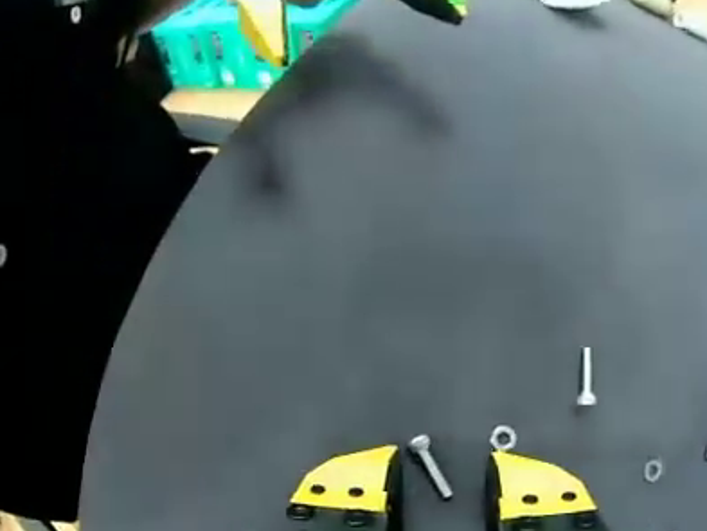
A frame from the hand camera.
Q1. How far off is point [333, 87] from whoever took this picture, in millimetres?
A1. Approx. 217 mm.

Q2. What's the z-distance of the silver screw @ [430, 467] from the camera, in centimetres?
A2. Approx. 11.9 cm.

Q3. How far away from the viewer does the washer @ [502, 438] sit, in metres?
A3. Approx. 0.122 m.

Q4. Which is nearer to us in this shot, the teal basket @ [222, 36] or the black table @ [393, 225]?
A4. The black table.

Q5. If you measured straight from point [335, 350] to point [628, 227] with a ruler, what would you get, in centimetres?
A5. Approx. 15.4 cm.

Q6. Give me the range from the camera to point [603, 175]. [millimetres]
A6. Approx. 171 mm.

